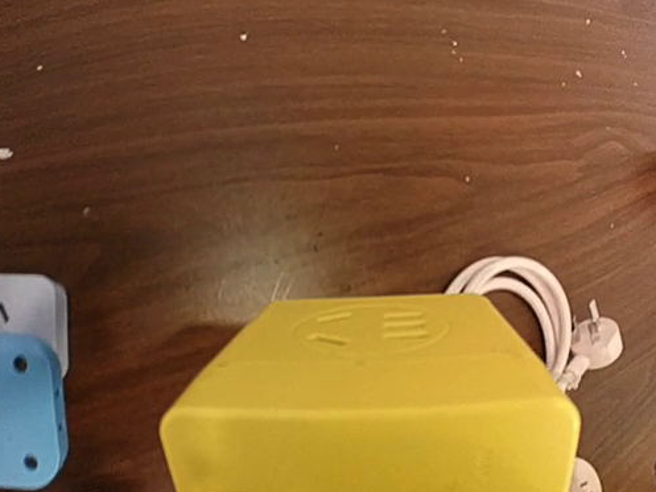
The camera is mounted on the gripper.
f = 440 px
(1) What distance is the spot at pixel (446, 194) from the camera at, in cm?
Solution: 25.1 cm.
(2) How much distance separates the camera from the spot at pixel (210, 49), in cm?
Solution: 21.8 cm.
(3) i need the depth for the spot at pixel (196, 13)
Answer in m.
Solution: 0.218 m.
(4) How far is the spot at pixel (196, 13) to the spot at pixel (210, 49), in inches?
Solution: 1.0 in.
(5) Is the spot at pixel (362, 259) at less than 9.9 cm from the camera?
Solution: No.
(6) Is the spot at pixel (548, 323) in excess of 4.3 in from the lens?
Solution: Yes.
